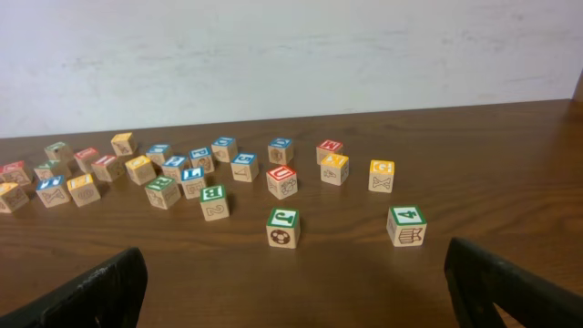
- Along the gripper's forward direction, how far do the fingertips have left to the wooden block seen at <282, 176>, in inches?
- Roughly 10.7 inches.
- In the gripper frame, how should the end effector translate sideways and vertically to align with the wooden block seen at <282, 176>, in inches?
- Aligning the claw with the wooden block seen at <282, 176> in the gripper's own frame takes 0.4 inches left and 4.1 inches down.
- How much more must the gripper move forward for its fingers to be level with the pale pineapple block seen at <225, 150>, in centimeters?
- 36.5 centimeters or so.
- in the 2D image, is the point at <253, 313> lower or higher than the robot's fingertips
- In the 2D image, the point at <253, 313> appears lower than the robot's fingertips.
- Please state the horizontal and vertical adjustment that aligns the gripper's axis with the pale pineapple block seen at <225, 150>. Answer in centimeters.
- Move the gripper 10.3 centimeters left and 10.8 centimeters down.
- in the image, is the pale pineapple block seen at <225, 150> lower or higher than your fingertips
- In the image, the pale pineapple block seen at <225, 150> appears higher than the fingertips.
